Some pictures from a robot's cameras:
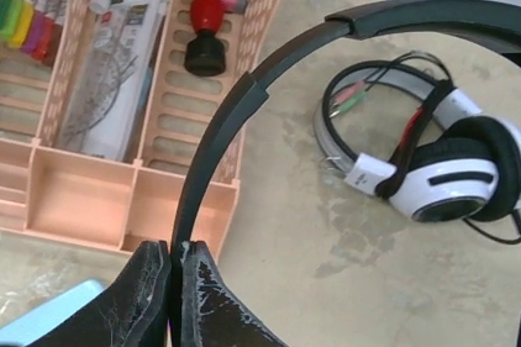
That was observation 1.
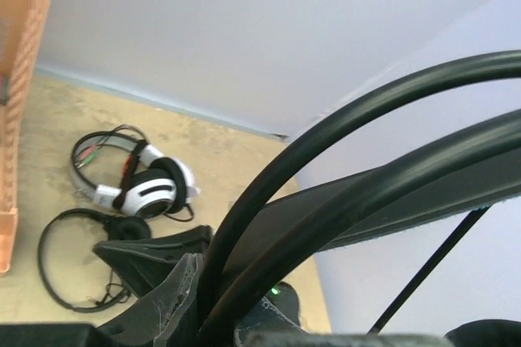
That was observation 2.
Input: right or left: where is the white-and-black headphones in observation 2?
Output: left
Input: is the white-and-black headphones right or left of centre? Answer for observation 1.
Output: right
